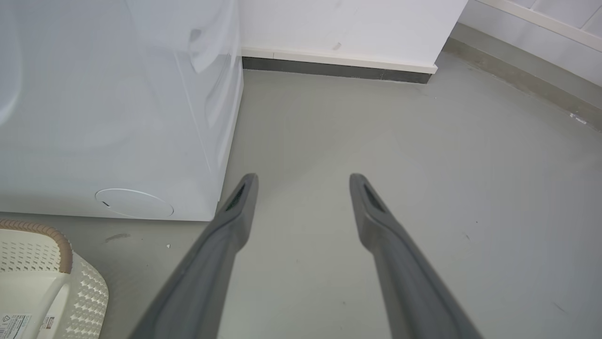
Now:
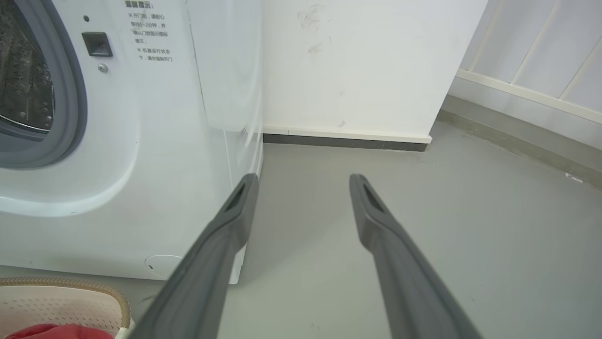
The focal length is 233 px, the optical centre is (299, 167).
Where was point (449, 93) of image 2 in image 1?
[460, 20]
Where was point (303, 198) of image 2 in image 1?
[288, 131]
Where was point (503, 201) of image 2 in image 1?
[505, 139]
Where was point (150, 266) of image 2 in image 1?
[105, 203]
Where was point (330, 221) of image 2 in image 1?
[319, 156]
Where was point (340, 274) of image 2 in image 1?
[327, 211]
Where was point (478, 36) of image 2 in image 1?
out of view
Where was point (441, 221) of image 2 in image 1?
[439, 158]
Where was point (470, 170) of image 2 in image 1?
[473, 105]
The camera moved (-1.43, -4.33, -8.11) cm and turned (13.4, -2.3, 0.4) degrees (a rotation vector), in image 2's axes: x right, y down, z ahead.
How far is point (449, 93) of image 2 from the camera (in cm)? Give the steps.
Same point in image 1: (460, 20)
Lens distortion: small
Corrected for the turn = (460, 20) rotated by (-13.4, 2.3, -0.4) degrees = (455, 84)
Shift in y = 84 - 93 = -9 px, too small to triangulate
Depth ≈ 133.7 cm
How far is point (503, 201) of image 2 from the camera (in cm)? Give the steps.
Same point in image 1: (505, 139)
Lens distortion: too large to triangulate
Depth ≈ 76.7 cm
